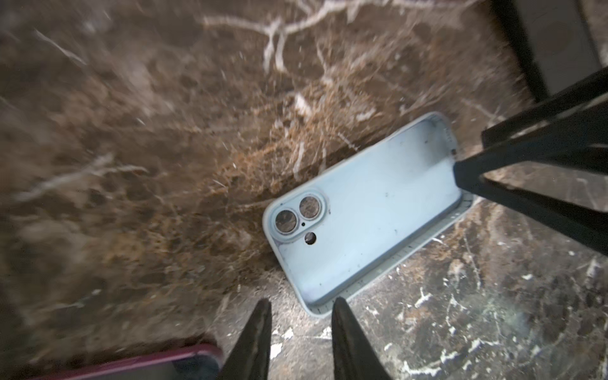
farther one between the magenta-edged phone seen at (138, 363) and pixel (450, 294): pixel (450, 294)
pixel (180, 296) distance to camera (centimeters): 12.3
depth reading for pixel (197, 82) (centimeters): 12.7
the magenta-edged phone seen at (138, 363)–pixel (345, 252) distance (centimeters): 12.8
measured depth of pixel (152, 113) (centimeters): 12.2
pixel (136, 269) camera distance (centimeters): 11.8
